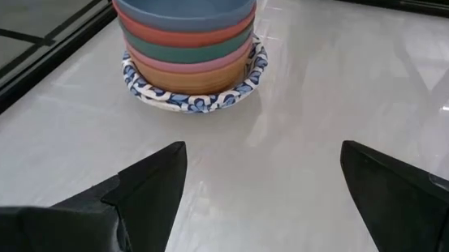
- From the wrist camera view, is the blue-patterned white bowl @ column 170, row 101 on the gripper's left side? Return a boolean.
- true
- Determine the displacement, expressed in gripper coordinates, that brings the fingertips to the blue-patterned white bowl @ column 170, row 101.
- left 8.9 cm, down 4.0 cm, forward 18.9 cm
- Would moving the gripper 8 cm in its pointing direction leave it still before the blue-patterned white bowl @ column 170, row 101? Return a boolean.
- true
